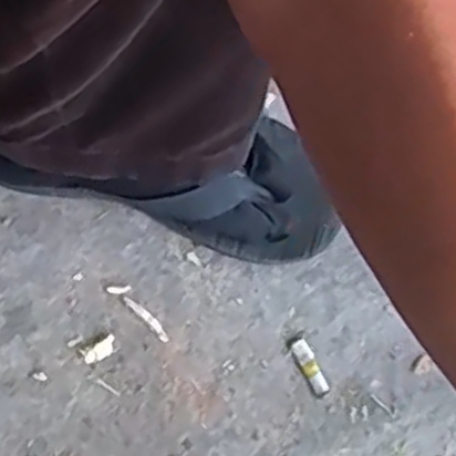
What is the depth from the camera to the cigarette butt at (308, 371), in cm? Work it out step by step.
Opposite edges: (295, 340), (325, 395)
Actual size parallel to the image plane ≈ 4.5 cm
Size in the image = sqrt((325 - 295)^2 + (395 - 340)^2) = 63 px
Focal length ≈ 840 px
Depth = focal length * actual size / size in the image = 840 * 4.5 / 63 = 60.0 cm
